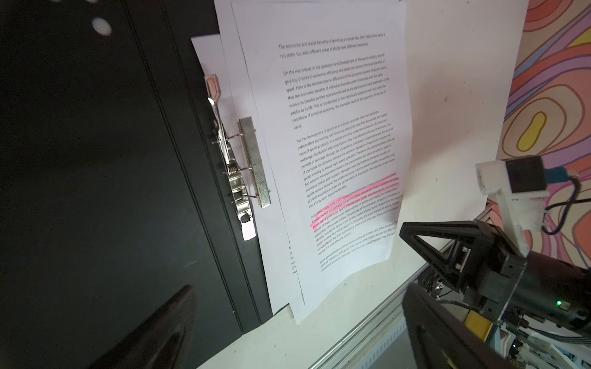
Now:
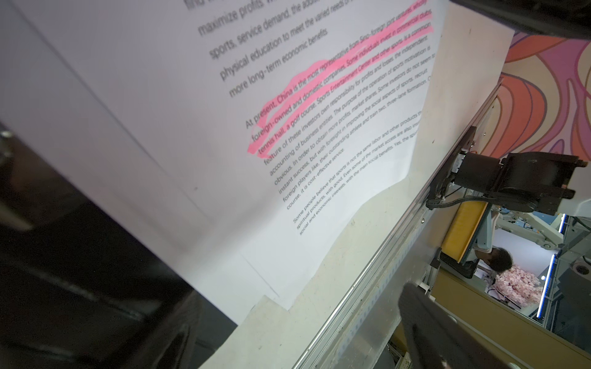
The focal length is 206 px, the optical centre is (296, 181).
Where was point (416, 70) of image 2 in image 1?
[393, 201]
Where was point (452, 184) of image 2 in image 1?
[440, 284]
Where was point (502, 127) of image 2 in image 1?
hidden
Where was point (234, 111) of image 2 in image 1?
[308, 211]
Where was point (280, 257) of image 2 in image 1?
[307, 281]
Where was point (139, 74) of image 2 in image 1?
[289, 199]
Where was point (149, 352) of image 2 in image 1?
on the gripper
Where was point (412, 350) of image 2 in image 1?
on the gripper
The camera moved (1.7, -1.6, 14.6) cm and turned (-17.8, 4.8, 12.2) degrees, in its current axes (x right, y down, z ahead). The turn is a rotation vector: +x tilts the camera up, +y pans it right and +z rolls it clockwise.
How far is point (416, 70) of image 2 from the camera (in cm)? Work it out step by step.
In image 1: (393, 201)
Lens distortion: small, but non-square pixels can throw off triangulation
Depth by eye: about 16.9 cm
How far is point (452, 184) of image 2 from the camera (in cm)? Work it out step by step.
In image 1: (440, 284)
Lens distortion: small, but non-square pixels can throw off triangulation
Depth by eye: about 40.4 cm
